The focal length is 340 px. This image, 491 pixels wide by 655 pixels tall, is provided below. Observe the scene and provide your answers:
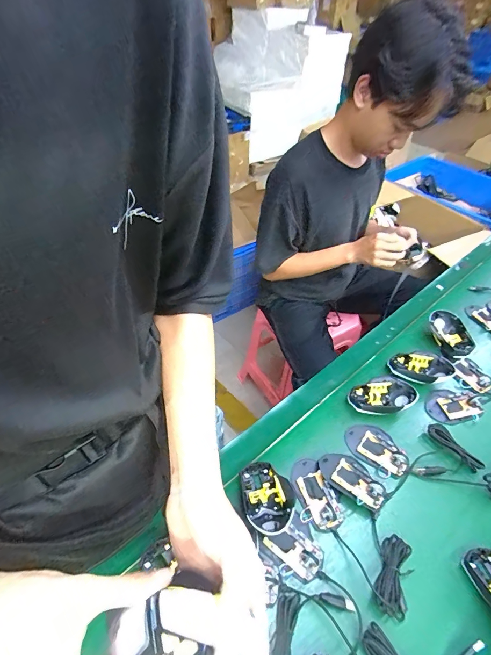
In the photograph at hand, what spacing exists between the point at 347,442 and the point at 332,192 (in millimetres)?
598

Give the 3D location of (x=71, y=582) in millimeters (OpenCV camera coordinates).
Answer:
(-120, 176, 228)

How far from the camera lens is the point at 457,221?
131.8 centimetres

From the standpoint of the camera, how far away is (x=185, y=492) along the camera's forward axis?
0.934 ft

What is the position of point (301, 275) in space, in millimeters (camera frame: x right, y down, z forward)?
(166, -151, 1004)

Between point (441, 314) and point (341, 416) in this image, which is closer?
point (341, 416)

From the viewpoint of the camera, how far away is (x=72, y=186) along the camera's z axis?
19.0cm

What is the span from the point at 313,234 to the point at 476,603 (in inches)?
30.82

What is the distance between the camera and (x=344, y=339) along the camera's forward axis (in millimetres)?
1227

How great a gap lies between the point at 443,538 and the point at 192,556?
0.421 m

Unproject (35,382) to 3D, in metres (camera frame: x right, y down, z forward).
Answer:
(-0.135, 0.036, 0.219)

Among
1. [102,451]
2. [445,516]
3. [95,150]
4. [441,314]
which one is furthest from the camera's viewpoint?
[441,314]

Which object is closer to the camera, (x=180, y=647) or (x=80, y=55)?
(x=80, y=55)

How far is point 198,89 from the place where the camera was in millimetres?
218

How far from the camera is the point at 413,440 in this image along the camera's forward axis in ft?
1.927

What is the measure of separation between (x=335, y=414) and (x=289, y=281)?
48.8 centimetres

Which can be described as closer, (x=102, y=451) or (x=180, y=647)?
(x=180, y=647)

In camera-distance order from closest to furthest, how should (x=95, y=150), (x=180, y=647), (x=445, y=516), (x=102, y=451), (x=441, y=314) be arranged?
(x=95, y=150)
(x=180, y=647)
(x=102, y=451)
(x=445, y=516)
(x=441, y=314)

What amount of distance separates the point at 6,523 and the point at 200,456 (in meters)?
0.167

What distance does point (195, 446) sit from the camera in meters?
0.313

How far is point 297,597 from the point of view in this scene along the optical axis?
424 millimetres

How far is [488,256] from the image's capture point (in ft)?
3.443

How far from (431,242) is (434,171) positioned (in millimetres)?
604
